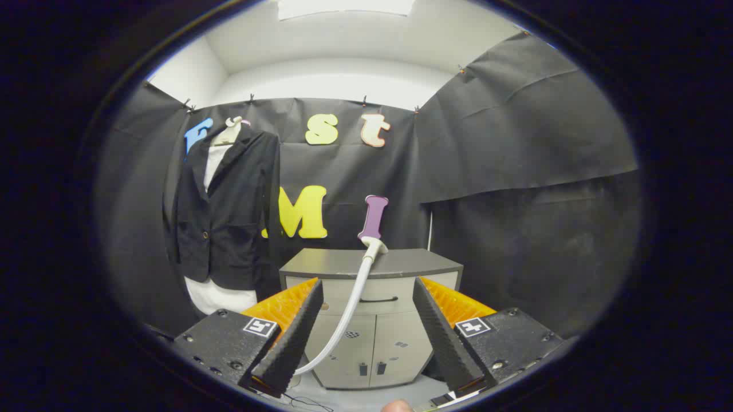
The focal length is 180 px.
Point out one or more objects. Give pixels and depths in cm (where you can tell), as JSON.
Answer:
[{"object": "white hose", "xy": [349, 312]}, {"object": "cabinet", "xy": [401, 337], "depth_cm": 44.0}, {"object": "steamer", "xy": [373, 246]}, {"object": "jacket", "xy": [227, 212], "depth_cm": 45.0}]

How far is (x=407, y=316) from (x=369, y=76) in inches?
64.63

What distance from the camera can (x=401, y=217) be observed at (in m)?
1.027

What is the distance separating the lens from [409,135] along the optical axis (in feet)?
3.493

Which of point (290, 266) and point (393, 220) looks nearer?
point (290, 266)

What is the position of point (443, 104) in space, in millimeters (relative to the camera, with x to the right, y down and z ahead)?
(381, -632, 775)

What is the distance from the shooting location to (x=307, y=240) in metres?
0.945

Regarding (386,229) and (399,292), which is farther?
(386,229)

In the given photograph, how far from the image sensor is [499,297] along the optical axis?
1.609 ft

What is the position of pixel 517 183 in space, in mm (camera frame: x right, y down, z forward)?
(465, -88, 443)

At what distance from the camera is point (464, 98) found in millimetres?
615

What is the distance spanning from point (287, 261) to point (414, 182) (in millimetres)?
879

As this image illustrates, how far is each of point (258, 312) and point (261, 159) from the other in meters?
0.600

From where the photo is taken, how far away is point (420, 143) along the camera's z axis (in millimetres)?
1047

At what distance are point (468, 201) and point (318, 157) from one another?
0.836 metres

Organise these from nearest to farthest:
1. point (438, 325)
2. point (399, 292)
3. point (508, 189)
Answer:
1. point (438, 325)
2. point (399, 292)
3. point (508, 189)

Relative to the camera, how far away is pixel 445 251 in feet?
2.849

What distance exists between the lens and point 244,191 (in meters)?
0.483
